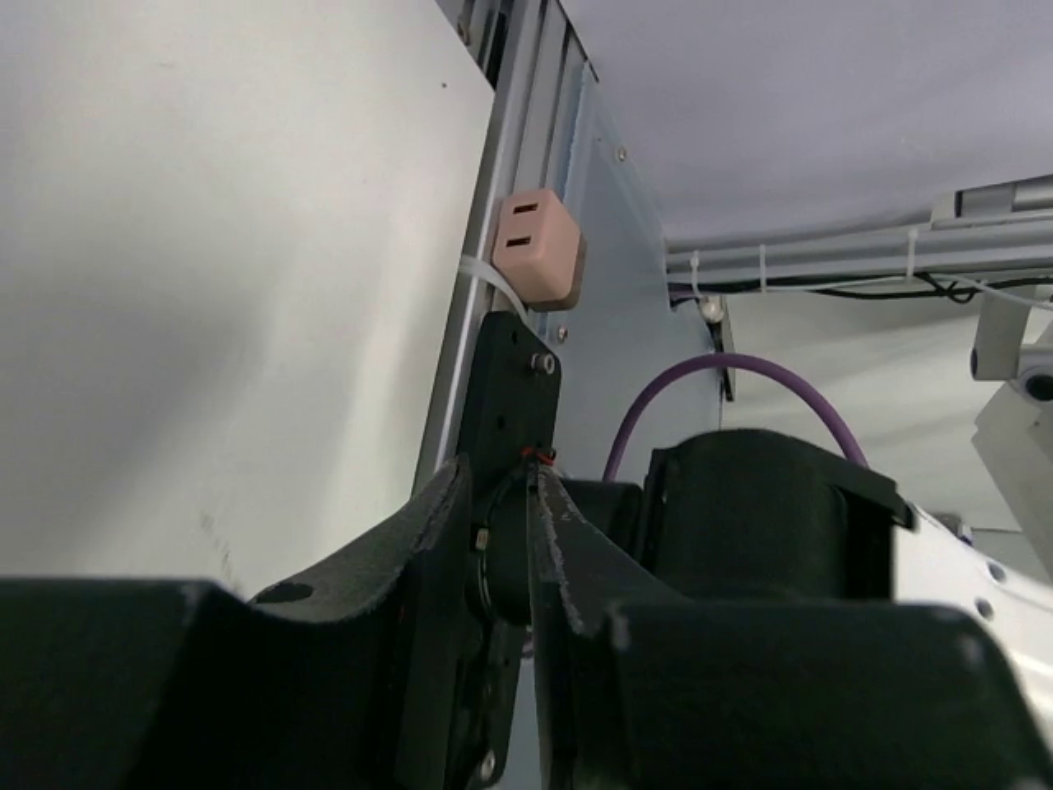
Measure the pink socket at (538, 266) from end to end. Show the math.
Real size ≈ 5.5 cm
Edges: (538, 190), (538, 311)
Size in pixels = 311 - 190 = 121 px
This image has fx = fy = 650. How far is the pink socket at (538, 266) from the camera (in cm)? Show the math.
Distance = focal length × real size / size in pixels = 650 × 5.5 / 121 = 29.5 cm
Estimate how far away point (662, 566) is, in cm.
20.5
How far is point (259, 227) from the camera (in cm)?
17.9
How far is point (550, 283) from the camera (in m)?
0.291
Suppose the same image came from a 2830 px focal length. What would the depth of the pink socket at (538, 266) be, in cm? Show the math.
Distance = focal length × real size / size in pixels = 2830 × 5.5 / 121 = 128.6 cm
